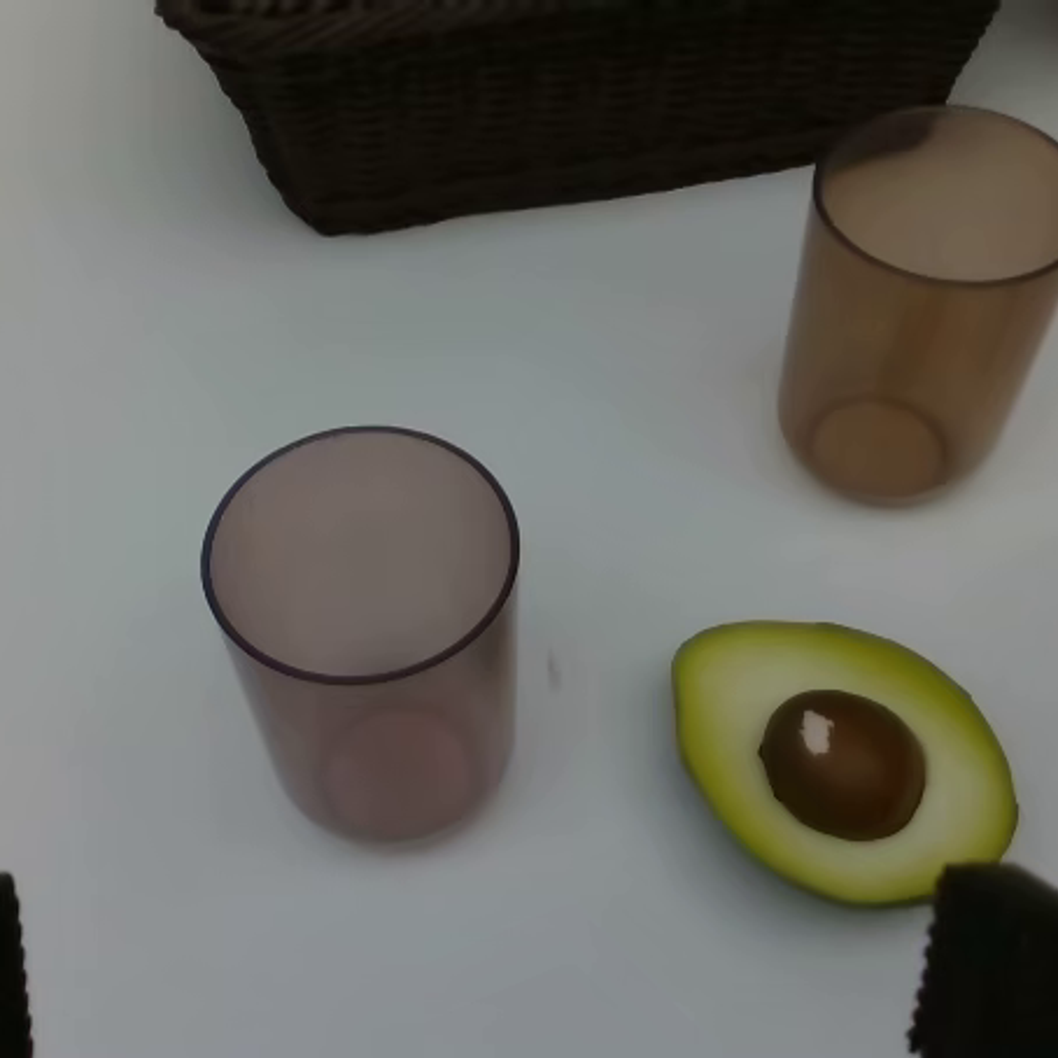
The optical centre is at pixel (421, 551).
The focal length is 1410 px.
(1) From the gripper camera's point of view, where exactly is the cup? Please answer with x, y, z in inches using the axes x right, y forward, z up.
Solution: -0.7, 15.5, -0.8
(2) Tell me the x, y and z of the halved avocado as seen from the camera, in inches, with x right, y forward, z up.
Solution: 4.0, 13.4, -1.9
